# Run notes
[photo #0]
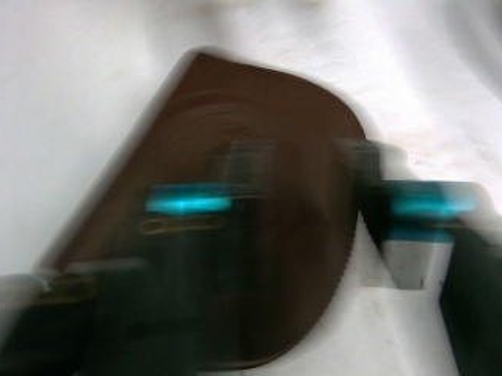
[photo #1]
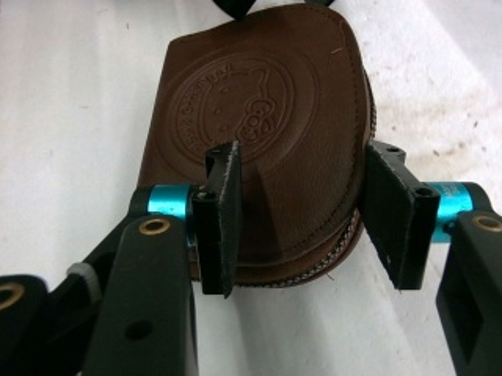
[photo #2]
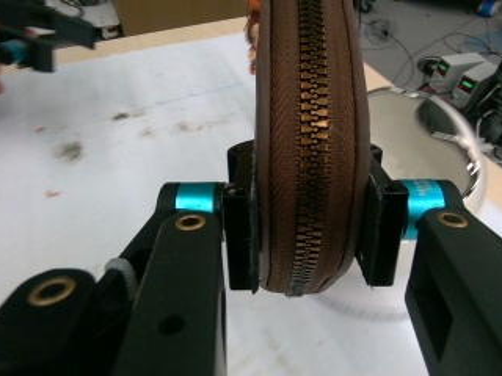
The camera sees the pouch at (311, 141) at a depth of 3in.
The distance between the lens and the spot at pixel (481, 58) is 53in.
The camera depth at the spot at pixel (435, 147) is 8in.
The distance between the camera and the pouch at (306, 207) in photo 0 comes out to 4in.
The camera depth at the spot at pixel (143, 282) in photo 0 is 2in.
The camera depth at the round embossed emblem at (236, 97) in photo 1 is 5in.
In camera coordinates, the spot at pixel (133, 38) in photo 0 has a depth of 7in.
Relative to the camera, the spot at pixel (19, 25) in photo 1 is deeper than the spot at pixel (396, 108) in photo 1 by 2in.
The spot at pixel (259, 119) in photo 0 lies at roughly 5in from the camera.
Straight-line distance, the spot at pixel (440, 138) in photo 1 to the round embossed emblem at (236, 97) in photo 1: 4in.
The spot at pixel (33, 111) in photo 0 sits 6in from the camera.
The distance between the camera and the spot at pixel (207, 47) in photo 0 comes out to 7in.
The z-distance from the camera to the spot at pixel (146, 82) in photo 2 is 17in.
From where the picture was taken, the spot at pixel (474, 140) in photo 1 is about 6in away.
